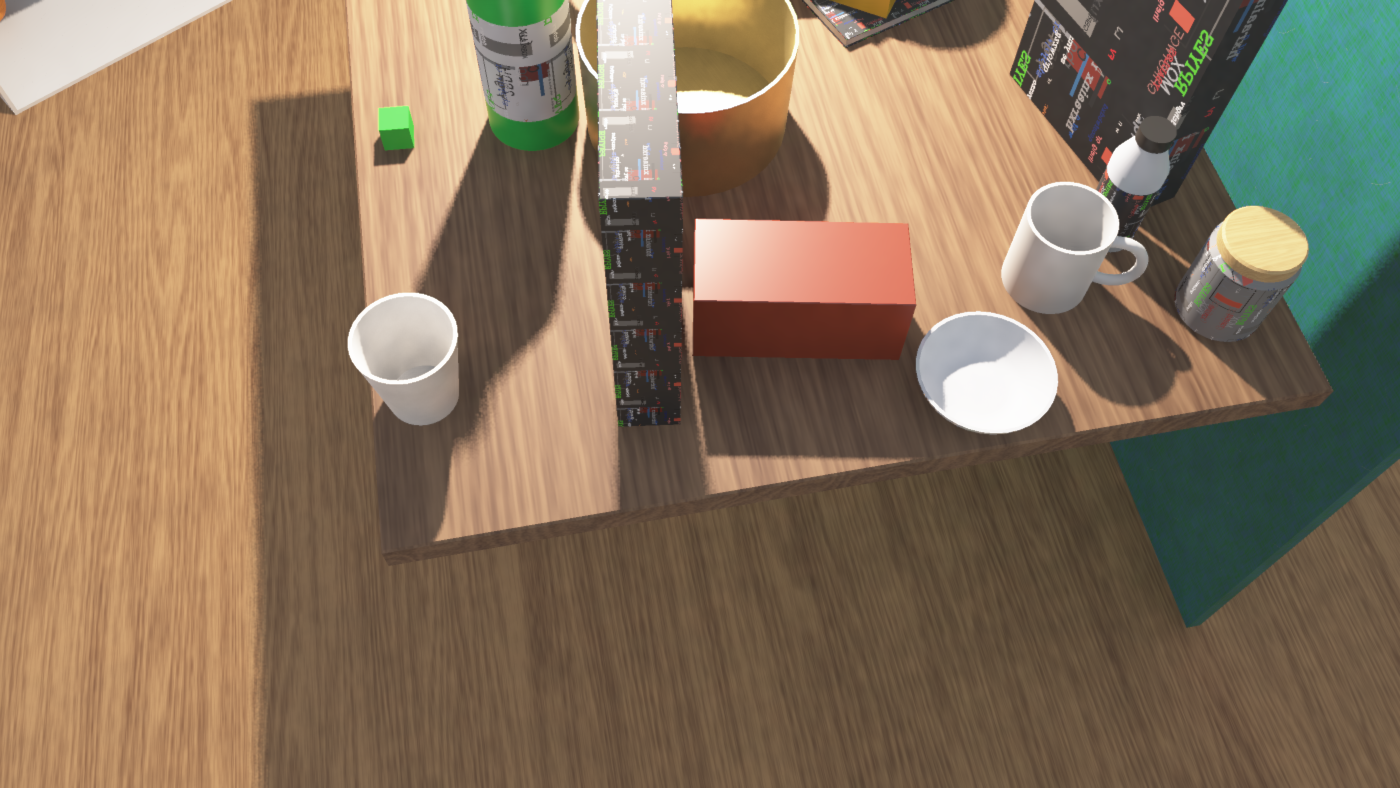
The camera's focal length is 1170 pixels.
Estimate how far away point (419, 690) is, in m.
1.55
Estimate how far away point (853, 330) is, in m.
0.98
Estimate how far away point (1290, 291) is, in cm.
126.9
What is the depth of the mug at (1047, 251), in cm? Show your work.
True size ≈ 10.5 cm
Opposite edges: (1001, 273), (1117, 220)
Apparent size = sqrt((1117 - 1001)^2 + (273 - 220)^2) = 128 px
Depth = focal length * true size / apparent size = 1170 * 10.5 / 128 = 96.0 cm
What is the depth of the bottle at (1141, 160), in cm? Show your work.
True size ≈ 8.7 cm
Opposite edges: (1115, 209), (1165, 118)
Apparent size = sqrt((1165 - 1115)^2 + (209 - 118)^2) = 104 px
Depth = focal length * true size / apparent size = 1170 * 8.7 / 104 = 97.9 cm
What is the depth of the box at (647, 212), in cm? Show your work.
True size ≈ 5.1 cm
Opposite edges: (600, 213), (682, 212)
Apparent size = sqrt((682 - 600)^2 + (213 - 212)^2) = 82 px
Depth = focal length * true size / apparent size = 1170 * 5.1 / 82 = 72.8 cm
